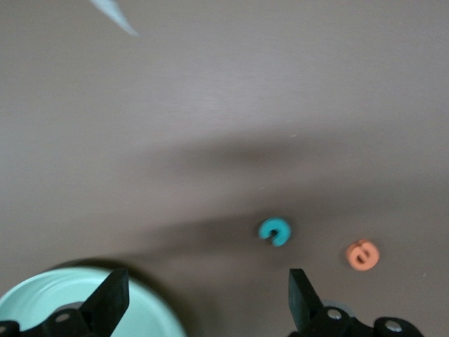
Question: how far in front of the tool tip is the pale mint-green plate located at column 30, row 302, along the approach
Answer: Approx. 8.7 cm.

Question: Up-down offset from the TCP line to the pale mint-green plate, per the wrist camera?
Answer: Down: 7.0 cm.

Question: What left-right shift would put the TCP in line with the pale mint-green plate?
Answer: Left: 17.7 cm.

